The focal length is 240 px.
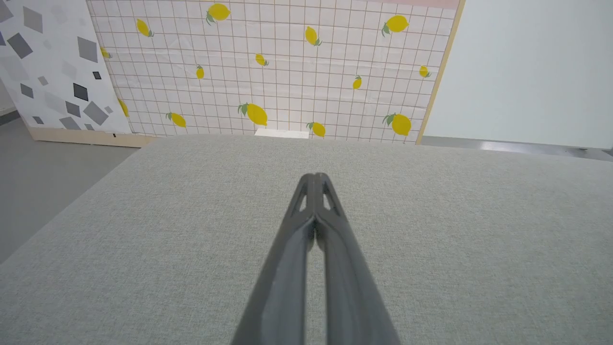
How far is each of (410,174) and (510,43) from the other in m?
1.019

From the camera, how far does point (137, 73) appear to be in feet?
2.937

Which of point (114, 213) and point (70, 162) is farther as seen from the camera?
point (70, 162)

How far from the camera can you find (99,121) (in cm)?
102.3

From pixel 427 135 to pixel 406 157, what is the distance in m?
0.881

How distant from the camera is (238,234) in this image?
0.252 meters

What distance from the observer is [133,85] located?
92.2 centimetres

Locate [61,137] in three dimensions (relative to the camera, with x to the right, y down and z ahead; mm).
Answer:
(-1194, -128, 1092)

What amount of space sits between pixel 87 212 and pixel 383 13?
0.890 metres

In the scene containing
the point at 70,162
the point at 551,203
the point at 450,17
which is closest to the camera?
the point at 551,203

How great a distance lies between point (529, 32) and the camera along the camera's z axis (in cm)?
88.9

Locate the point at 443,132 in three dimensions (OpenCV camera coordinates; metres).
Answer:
(0.687, -0.155, 1.151)

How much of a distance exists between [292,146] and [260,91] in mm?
568

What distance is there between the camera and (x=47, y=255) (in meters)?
0.231

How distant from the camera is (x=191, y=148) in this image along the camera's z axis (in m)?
0.418

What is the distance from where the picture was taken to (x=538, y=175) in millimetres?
376

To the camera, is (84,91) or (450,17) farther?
(84,91)

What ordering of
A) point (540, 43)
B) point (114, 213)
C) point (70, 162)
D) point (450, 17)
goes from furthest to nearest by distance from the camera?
point (70, 162) → point (540, 43) → point (450, 17) → point (114, 213)

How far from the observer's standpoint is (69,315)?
0.599 ft

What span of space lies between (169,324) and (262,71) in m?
0.836

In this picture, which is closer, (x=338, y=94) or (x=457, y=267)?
(x=457, y=267)

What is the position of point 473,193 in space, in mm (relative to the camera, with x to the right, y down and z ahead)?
(233, 41, 318)

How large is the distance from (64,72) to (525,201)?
147.5cm
